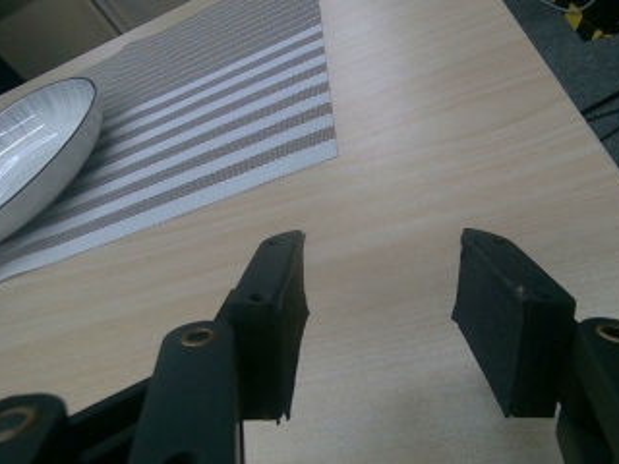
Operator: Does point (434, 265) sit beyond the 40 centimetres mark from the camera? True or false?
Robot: false
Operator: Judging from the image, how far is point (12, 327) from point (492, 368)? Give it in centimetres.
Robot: about 26.8 centimetres
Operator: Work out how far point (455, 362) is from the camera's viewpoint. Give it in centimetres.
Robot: about 13.2 centimetres
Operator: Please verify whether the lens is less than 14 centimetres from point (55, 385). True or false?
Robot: false
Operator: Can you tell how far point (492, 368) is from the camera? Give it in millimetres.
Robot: about 79 millimetres
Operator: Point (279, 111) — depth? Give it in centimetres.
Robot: about 26.6 centimetres
